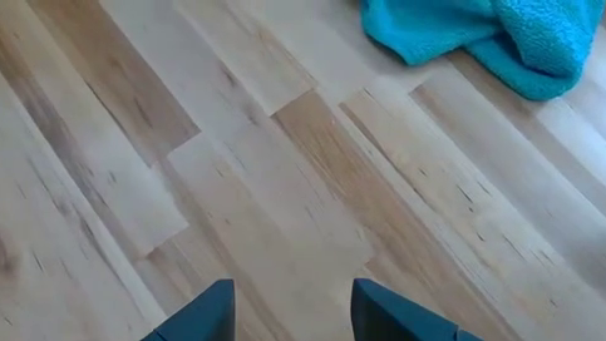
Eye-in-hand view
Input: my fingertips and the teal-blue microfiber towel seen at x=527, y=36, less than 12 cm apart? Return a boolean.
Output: false
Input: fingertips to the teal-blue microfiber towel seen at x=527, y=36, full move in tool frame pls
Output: right 17.0 cm, then up 8.0 cm, then forward 20.6 cm
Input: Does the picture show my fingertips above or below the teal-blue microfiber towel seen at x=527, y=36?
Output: below
